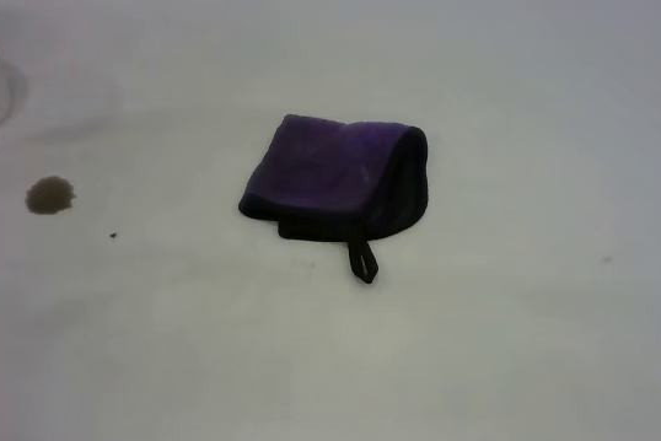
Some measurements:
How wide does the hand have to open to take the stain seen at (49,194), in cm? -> It's about 3.7 centimeters across.
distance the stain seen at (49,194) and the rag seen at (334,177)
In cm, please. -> That's roughly 22.1 centimeters.
